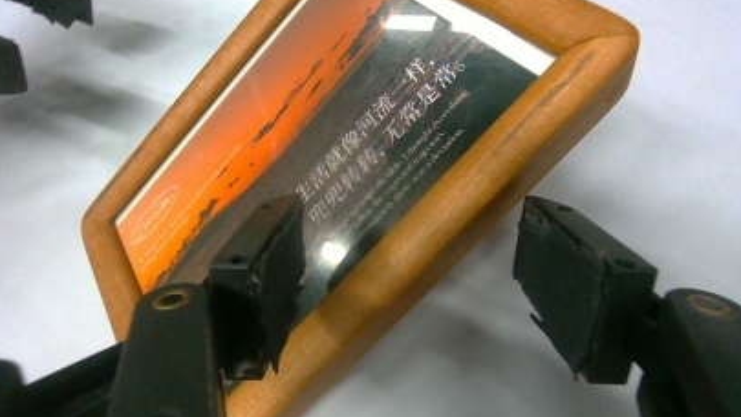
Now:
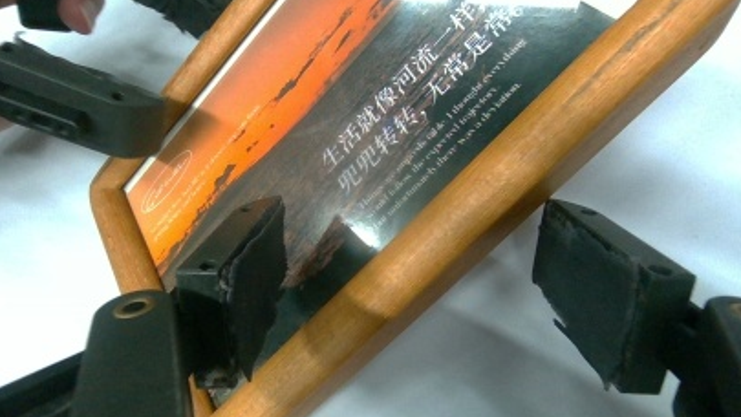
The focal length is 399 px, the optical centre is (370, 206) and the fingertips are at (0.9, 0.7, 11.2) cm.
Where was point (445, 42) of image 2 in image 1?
[401, 92]
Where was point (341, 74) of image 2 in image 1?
[312, 118]
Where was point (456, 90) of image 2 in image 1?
[410, 134]
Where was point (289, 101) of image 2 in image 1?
[267, 142]
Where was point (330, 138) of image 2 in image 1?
[302, 175]
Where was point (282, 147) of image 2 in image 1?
[260, 183]
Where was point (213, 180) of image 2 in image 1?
[197, 213]
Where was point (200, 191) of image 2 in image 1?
[185, 223]
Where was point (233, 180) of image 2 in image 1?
[216, 213]
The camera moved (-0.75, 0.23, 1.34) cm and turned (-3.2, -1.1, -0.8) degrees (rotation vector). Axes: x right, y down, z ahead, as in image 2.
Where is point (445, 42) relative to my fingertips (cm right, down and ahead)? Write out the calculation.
In image 1: (401, 92)
Lens distortion: small
Without the rotation = (401, 92) rotated by (3.2, 1.1, 0.8) degrees = (411, 68)
Disparity in x = 411 - 445 = -34 px
Pixels from centre = 411 - 370 = 41 px
Depth = (focal length · move right - pixels from centre · move ahead) / disparity = (399 · (-0.75) - 41 · 1.34) / (-34) = (-299.25 - 54.94) / (-34) = -354.19 / (-34) = 10.4 cm
Right of the camera = (x - centre x) · depth / focal length = (445 - 370) · 10.4 / 399 = 2.0 cm
Down from the camera = (y - centre y) · depth / focal length = (42 - 206) · 10.4 / 399 = -4.3 cm
From the fingertips = (right, down, depth) - fingertips = (2.0, -4.3, 10.4) - (0.9, 0.7, 11.2) = (1.1, -5.0, -0.8) cm
If I closed now, would that point be between the fingertips? no
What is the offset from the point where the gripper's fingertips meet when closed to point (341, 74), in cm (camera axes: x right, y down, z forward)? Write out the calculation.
In image 1: (312, 118)
Lens distortion: small
Without the rotation = (312, 118) rotated by (3.2, 1.1, 0.8) degrees = (320, 94)
Disparity in x = 320 - 341 = -21 px
Pixels from centre = 320 - 370 = -50 px
Depth = (focal length · move right - pixels from centre · move ahead) / disparity = (399 · (-0.75) - (-50) · 1.34) / (-21) = (-299.25 - (-67)) / (-21) = -232.25 / (-21) = 11.1 cm
Right of the camera = (x - centre x) · depth / focal length = (341 - 370) · 11.1 / 399 = -0.8 cm
Down from the camera = (y - centre y) · depth / focal length = (74 - 206) · 11.1 / 399 = -3.7 cm
From the fingertips = (right, down, depth) - fingertips = (-0.8, -3.7, 11.1) - (0.9, 0.7, 11.2) = (-1.7, -4.4, -0.1) cm
If I closed now, would that point be between the fingertips? no
